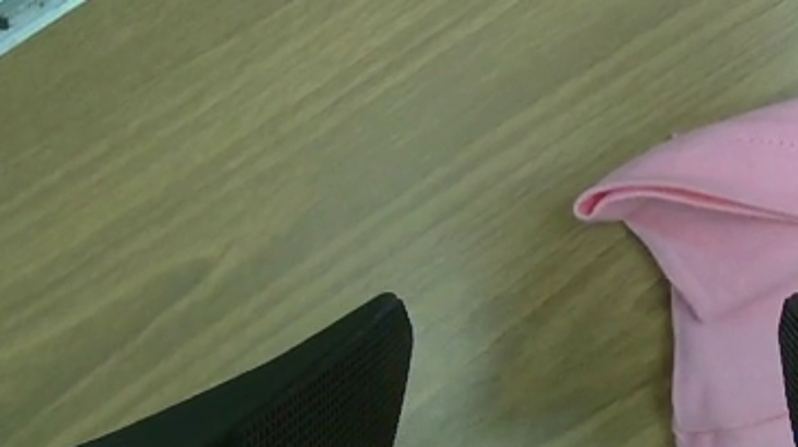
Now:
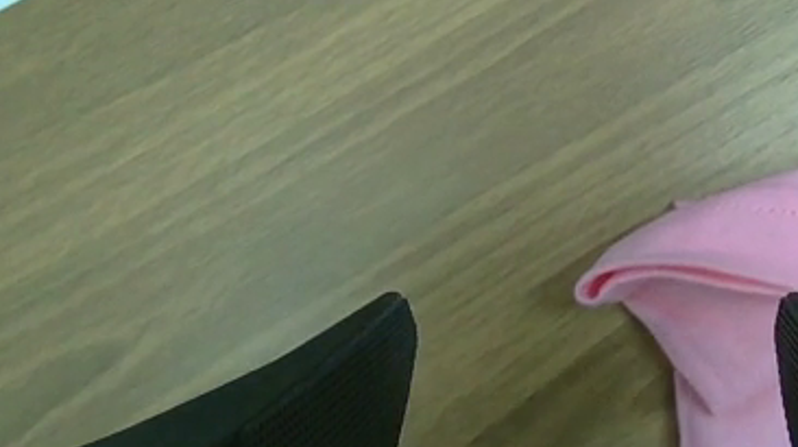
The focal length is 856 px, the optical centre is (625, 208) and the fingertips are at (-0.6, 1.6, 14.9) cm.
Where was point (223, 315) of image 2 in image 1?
[289, 234]
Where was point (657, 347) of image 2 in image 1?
[652, 259]
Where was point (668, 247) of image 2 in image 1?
[655, 170]
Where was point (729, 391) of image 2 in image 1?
[714, 301]
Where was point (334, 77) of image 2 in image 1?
[371, 30]
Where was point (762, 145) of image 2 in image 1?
[744, 73]
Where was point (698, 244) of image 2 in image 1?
[683, 168]
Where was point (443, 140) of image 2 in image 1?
[464, 79]
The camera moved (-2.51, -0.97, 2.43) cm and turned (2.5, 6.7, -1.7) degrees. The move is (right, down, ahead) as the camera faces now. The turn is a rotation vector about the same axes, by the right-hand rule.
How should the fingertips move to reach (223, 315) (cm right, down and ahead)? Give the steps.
In image 1: (289, 234)
Lens distortion: small
With the camera's turn undone = (289, 234) rotated by (-2.5, -6.7, 1.7) degrees = (165, 262)
Disparity in x = 165 - 223 = -58 px
Pixels from centre = 165 - 625 = -460 px
Depth = (focal length * move right - pixels from centre * move ahead) / disparity = (856 * (-2.51) - (-460) * 2.43) / (-58) = (-2148.56 - (-1117.8)) / (-58) = -1030.76 / (-58) = 17.8 cm
Right of the camera = (x - centre x) * depth / focal length = (223 - 625) * 17.8 / 856 = -8.4 cm
Down from the camera = (y - centre y) * depth / focal length = (315 - 208) * 17.8 / 856 = 2.2 cm
From the fingertips = (right, down, depth) - fingertips = (-8.4, 2.2, 17.8) - (-0.6, 1.6, 14.9) = (-7.8, 0.6, 2.9) cm
Is that point where the fingertips would close? no
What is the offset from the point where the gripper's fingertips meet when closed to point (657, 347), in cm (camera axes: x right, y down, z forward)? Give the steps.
In image 1: (652, 259)
Lens distortion: small
With the camera's turn undone = (652, 259) rotated by (-2.5, -6.7, 1.7) degrees = (550, 296)
Disparity in x = 550 - 657 = -107 px
Pixels from centre = 550 - 625 = -75 px
Depth = (focal length * move right - pixels from centre * move ahead) / disparity = (856 * (-2.51) - (-75) * 2.43) / (-107) = (-2148.56 - (-182.25)) / (-107) = -1966.31 / (-107) = 18.4 cm
Right of the camera = (x - centre x) * depth / focal length = (657 - 625) * 18.4 / 856 = 0.7 cm
Down from the camera = (y - centre y) * depth / focal length = (347 - 208) * 18.4 / 856 = 3.0 cm
From the fingertips = (right, down, depth) - fingertips = (0.7, 3.0, 18.4) - (-0.6, 1.6, 14.9) = (1.3, 1.4, 3.5) cm
Is that point where the fingertips would close? no
